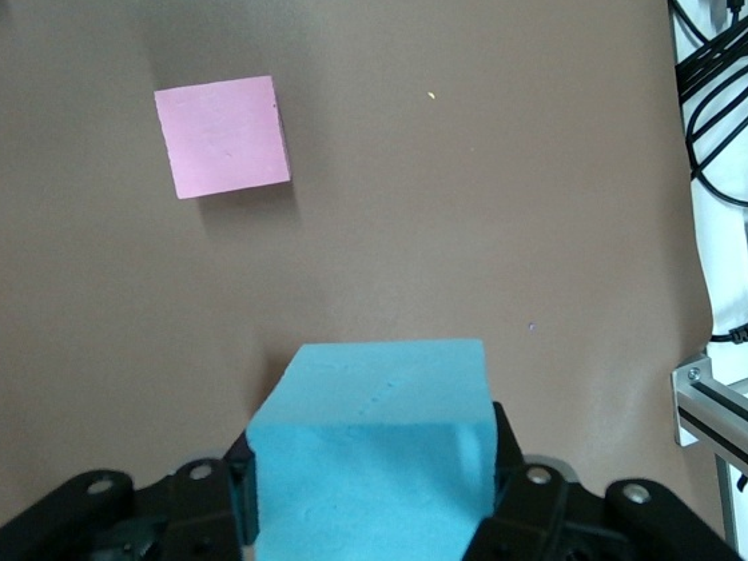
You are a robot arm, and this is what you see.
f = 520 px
Which direction word would mislead someone about where the sky-blue block at (376, 448) is relative to the loose pink block at (223, 136), left or right? -> Left
Does moving the loose pink block at (223, 136) to the image centre require increasing its x-coordinate? -> Yes
If the sky-blue block at (376, 448) and the loose pink block at (223, 136) were slid sideways until both sat on one line of sight from the camera, which would be hidden behind the other, the sky-blue block at (376, 448) or the loose pink block at (223, 136)? -> The loose pink block
Would the loose pink block at (223, 136) lead if the loose pink block at (223, 136) and the sky-blue block at (376, 448) got reeled in toward the camera together? -> No
